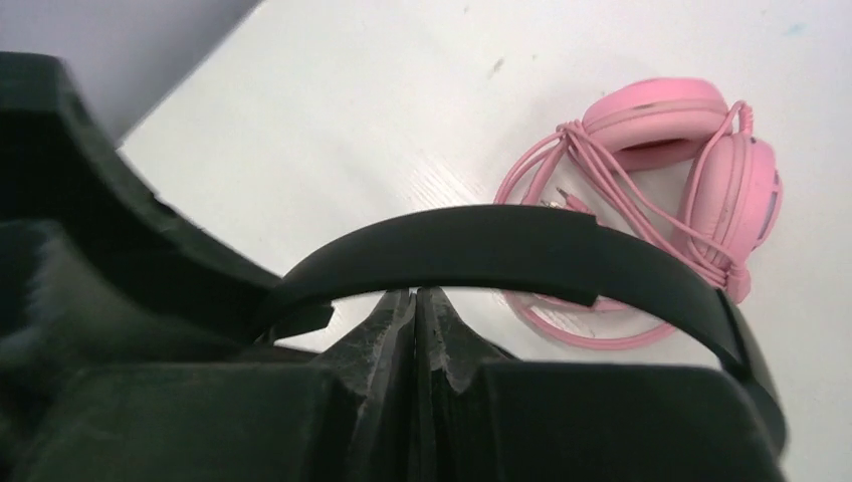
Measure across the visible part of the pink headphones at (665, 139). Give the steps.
Real size ≈ 10.6 cm
Opposite edges: (630, 225), (691, 79)
Size in the image = √((691 − 630)² + (225 − 79)²) = 158 px
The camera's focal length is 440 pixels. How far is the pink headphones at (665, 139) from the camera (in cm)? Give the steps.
Depth = focal length × real size ÷ size in the image = 440 × 10.6 ÷ 158 = 29.5 cm
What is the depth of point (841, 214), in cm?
34.7
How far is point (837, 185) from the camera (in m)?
0.35
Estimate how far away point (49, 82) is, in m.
0.08
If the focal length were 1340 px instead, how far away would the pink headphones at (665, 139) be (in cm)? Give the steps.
Depth = focal length × real size ÷ size in the image = 1340 × 10.6 ÷ 158 = 89.9 cm
